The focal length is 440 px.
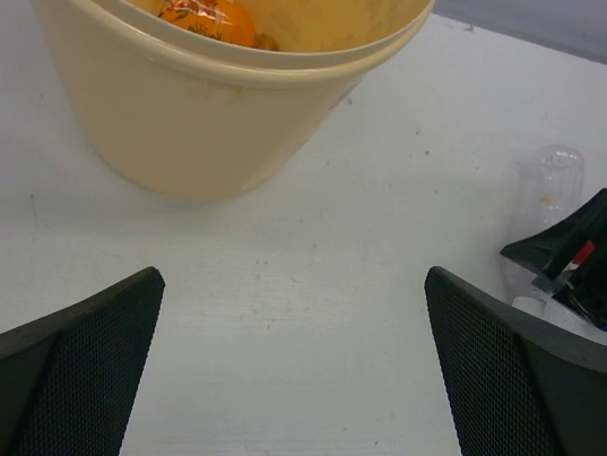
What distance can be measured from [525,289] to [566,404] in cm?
46.9

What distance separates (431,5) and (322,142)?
250 millimetres

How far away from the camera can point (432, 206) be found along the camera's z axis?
1.608 feet

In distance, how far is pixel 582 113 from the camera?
62.0 centimetres

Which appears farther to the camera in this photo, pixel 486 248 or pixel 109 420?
pixel 486 248

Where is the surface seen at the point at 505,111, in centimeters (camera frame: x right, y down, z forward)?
(26.6, -15.3, 57.0)

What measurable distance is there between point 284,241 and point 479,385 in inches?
12.80

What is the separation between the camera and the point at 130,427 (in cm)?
34.2

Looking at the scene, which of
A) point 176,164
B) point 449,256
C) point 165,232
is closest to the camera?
point 176,164

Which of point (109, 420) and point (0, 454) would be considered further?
point (109, 420)

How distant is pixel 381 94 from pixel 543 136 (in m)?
0.245

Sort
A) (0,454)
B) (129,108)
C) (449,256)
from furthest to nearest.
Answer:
1. (449,256)
2. (129,108)
3. (0,454)

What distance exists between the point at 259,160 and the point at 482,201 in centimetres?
31.8

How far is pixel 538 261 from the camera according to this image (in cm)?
42.2

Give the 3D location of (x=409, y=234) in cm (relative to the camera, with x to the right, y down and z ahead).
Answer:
(11.4, 0.7, 47.1)

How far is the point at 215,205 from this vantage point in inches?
16.17

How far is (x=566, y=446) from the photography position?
0.072 m

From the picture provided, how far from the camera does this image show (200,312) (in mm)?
381

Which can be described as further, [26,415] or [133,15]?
[133,15]

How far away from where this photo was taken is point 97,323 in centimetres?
10.9

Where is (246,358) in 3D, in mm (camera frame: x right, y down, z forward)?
(-49, 113, 384)

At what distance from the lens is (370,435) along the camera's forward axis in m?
0.401

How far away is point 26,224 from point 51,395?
0.318 m
